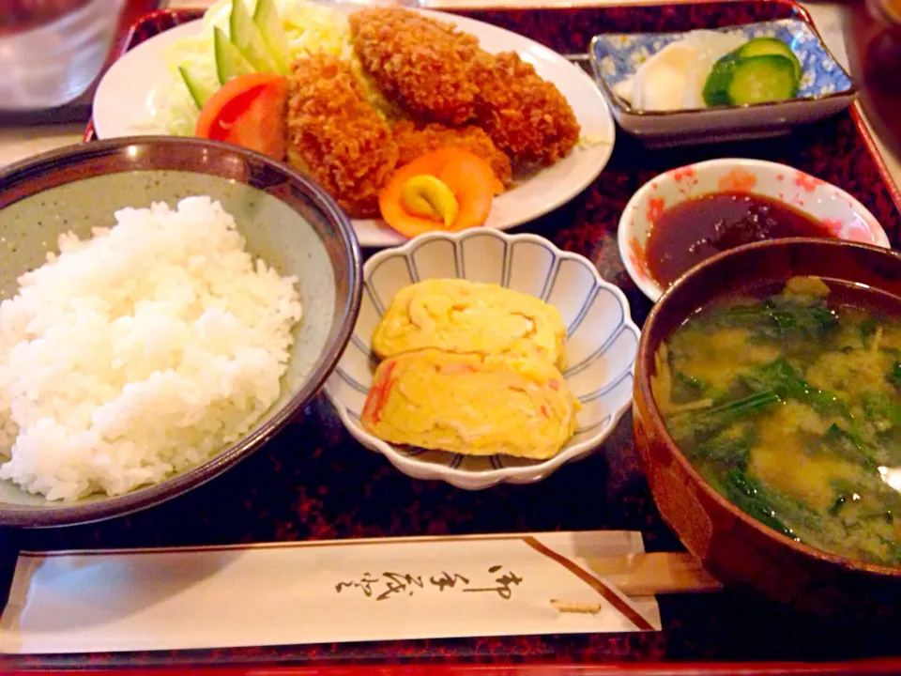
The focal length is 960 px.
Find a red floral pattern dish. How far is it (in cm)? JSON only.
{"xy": [739, 181], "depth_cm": 34.9}
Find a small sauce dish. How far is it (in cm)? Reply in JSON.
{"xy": [729, 215], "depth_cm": 34.3}
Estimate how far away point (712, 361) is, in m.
0.26
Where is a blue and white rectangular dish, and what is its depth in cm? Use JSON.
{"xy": [725, 119], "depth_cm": 36.2}
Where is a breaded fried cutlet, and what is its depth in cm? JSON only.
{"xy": [339, 133], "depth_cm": 34.2}
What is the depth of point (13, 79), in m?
0.43
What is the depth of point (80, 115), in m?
0.40
